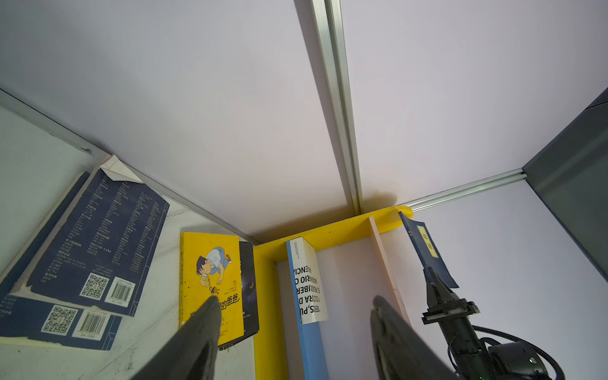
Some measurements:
If a pointer moved straight across the picture from left to right, would it pass the dark book located at (87, 268) before the yellow book located at (210, 255)?
Yes
If someone pokes the left side of the dark book located at (87, 268) from the camera's perspective, does it slide closer or farther with respect to the yellow book located at (210, 255)?
Closer
Would a student be correct in claiming the camera is closer to the dark book located at (87, 268) than to the yellow book located at (210, 255)?
Yes
